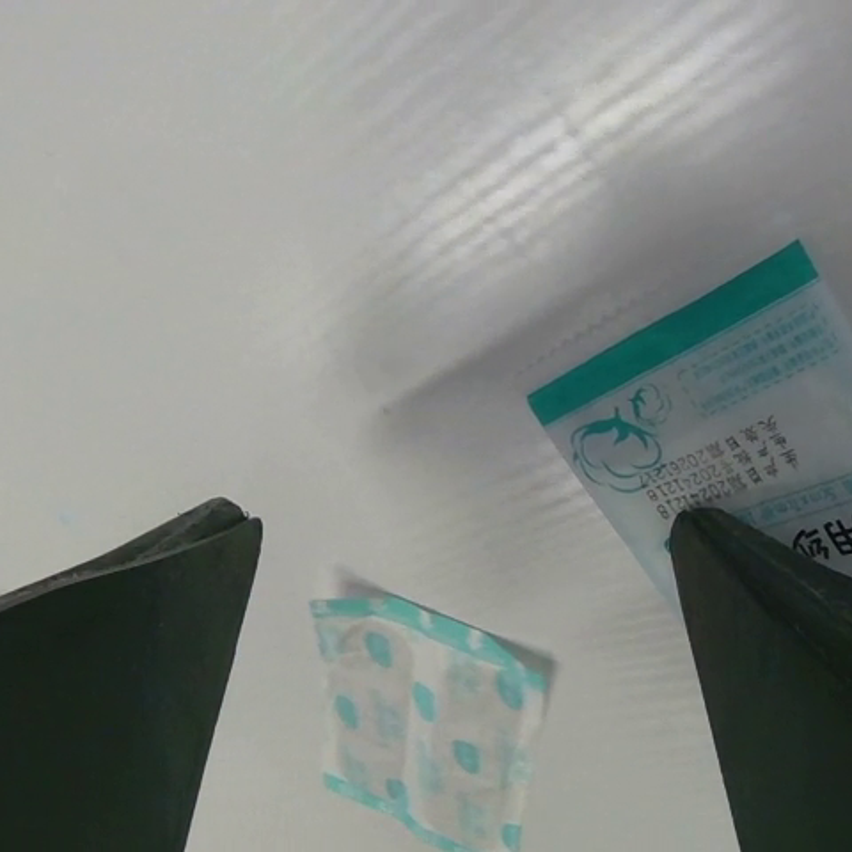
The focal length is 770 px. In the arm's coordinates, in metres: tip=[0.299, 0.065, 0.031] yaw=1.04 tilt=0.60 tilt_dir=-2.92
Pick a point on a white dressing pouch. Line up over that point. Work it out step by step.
White dressing pouch: pixel (725, 412)
Spot straight below the gripper: (505, 470)
Offset right in the image ~ 0.044 m
Offset up in the image ~ 0.022 m
Image right, in the arm's axes = (cos(yaw), sin(yaw)) = (cos(1.04), sin(1.04)) = (0.506, 0.862)
Image up, in the arm's axes = (-sin(yaw), cos(yaw)) = (-0.862, 0.506)
Move = offset right * image right + offset up * image up = 0.044 * (0.506, 0.862) + 0.022 * (-0.862, 0.506) = (0.003, 0.049) m
Goal = tip + move = (0.299, 0.065) + (0.003, 0.049) = (0.302, 0.114) m
Distance to move = sqrt(0.003**2 + 0.049**2) = 0.049 m
Lined up before the move (within 0.02 m)? 0.049 >= 0.02, so no
